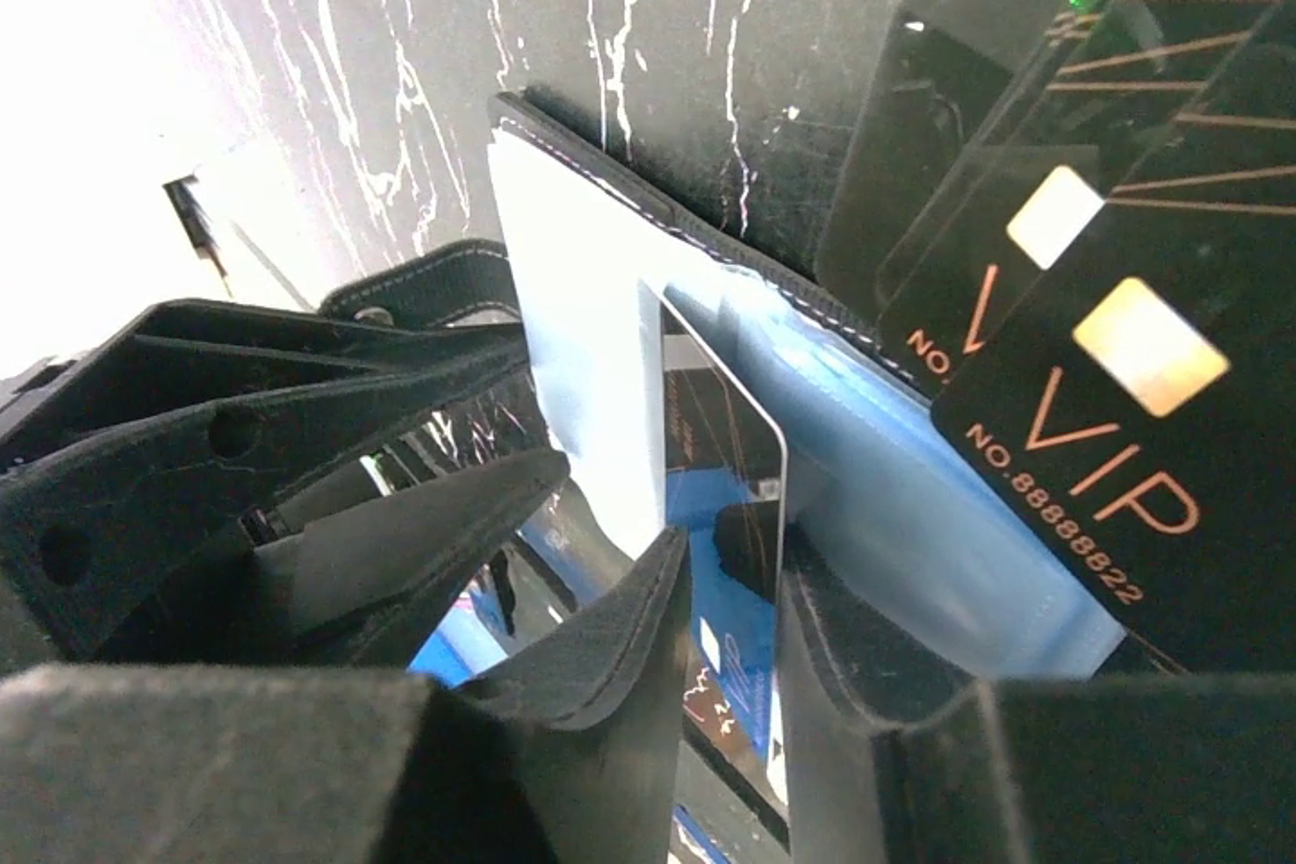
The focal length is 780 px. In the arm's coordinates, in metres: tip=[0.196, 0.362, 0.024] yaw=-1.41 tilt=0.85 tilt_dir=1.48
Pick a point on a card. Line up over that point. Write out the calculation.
Card: pixel (1151, 54)
Going straight down, the gripper lands at: (737, 535)
Error right in the picture: about 0.052 m
Error up in the picture: about 0.095 m
Picture right, in the arm's axes = (cos(yaw), sin(yaw)) = (cos(-1.41), sin(-1.41)) = (0.160, -0.987)
Picture up, in the arm's axes = (-sin(yaw), cos(yaw)) = (0.987, 0.160)
Move = error right * picture right + error up * picture up = 0.052 * (0.160, -0.987) + 0.095 * (0.987, 0.160) = (0.102, -0.036) m
New position = tip + move = (0.196, 0.362) + (0.102, -0.036) = (0.298, 0.326) m
Distance to move = sqrt(0.102^2 + (-0.036)^2) = 0.108 m
Already lined up (within 0.02 m)? 0.108 >= 0.02, so no
